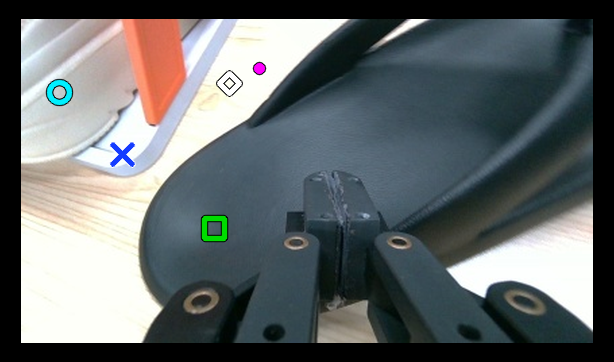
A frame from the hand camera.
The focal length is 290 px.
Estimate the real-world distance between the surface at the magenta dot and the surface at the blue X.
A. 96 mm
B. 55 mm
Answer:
A.
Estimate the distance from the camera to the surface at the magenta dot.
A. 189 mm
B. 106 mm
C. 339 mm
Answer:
A.
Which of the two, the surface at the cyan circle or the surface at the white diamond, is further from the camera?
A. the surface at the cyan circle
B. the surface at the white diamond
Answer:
B.
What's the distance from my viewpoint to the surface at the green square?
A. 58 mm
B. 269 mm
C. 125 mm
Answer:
C.
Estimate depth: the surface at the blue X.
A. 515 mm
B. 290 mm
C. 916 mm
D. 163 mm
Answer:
D.
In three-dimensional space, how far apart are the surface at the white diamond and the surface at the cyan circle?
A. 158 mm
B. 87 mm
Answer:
B.
